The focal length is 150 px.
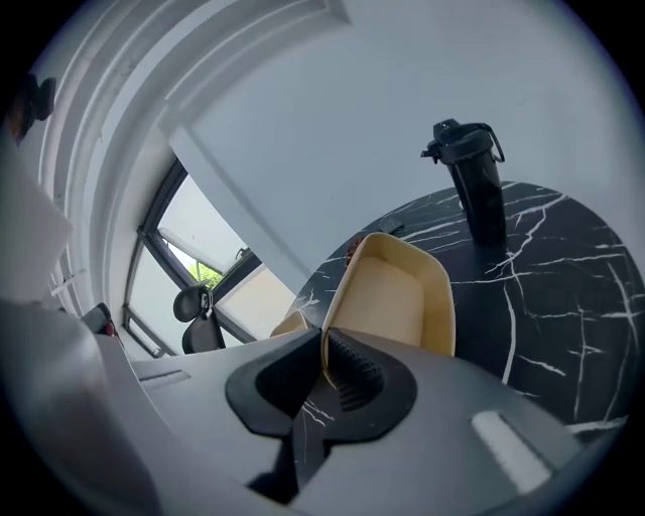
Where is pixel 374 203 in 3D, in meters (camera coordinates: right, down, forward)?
(0.211, -0.219, 0.607)

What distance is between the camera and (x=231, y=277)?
38.98 inches

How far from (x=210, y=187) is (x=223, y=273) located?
1083 millimetres

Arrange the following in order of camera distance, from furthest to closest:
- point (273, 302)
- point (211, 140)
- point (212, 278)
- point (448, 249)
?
point (212, 278) → point (273, 302) → point (211, 140) → point (448, 249)

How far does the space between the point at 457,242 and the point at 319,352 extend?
33.0 cm

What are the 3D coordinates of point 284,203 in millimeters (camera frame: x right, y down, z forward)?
(-164, -214, 599)

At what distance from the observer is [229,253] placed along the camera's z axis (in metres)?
1.25

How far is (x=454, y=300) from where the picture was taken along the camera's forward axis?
0.18 meters

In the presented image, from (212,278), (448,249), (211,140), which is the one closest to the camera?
(448,249)

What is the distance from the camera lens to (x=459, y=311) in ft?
0.54

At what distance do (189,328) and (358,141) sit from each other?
1.05m

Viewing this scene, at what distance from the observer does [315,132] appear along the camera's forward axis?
49.6cm

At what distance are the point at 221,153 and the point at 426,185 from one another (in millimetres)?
903

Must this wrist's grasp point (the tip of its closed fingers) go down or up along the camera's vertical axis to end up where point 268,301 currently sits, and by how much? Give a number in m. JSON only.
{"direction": "down", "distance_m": 0.319}

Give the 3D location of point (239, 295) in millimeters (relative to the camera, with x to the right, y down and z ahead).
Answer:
(-685, 331, 1108)

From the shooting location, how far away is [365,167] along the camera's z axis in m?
0.55

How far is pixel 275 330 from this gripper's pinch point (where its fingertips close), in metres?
0.32

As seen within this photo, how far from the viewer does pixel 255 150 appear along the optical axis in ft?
1.67

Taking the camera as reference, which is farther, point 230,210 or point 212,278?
point 212,278

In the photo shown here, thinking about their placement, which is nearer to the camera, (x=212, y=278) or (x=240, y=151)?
(x=240, y=151)

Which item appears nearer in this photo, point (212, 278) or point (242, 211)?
point (242, 211)

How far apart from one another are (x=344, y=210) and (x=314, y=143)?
29.3 cm

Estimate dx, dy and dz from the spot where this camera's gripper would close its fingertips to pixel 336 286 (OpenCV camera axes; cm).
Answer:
(4.1, 4.0, 32.8)

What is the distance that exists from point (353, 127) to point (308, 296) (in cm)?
66.2

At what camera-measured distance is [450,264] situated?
0.23 metres

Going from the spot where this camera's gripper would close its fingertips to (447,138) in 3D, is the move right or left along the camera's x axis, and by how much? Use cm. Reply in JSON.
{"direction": "right", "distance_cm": 17.8}

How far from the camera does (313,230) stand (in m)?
0.65
